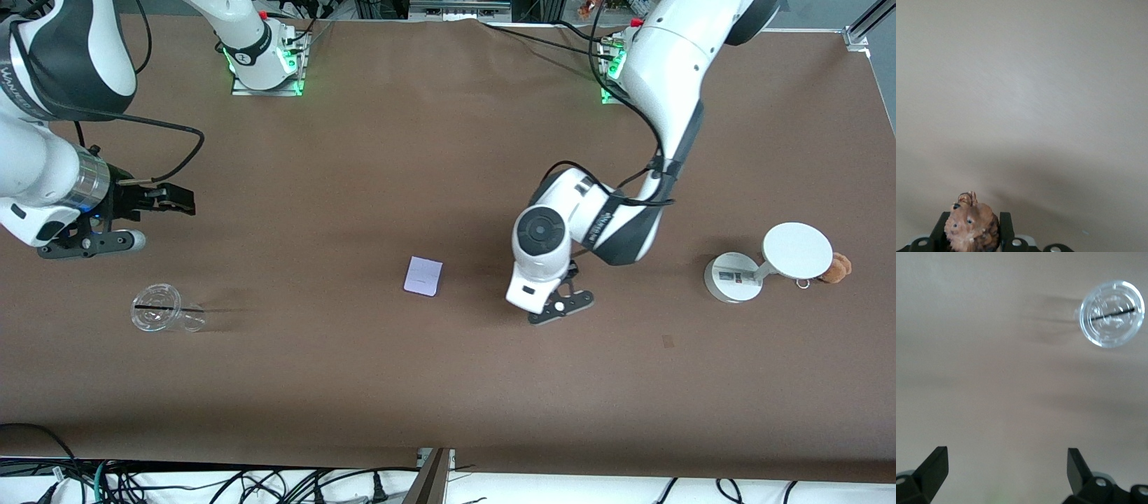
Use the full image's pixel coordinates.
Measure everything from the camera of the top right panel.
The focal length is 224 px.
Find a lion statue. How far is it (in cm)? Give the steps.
Pixel: (971, 228)
Edges: (945, 234), (999, 234)
Span in the image = 999 - 945 = 54 px
Real span ≈ 3.1 cm
Distance from the camera = focal length · real span / span in the image = 224 · 3.1 / 54 = 12.9 cm
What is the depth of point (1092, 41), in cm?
22.8
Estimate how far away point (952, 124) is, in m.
0.263
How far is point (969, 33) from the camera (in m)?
0.252
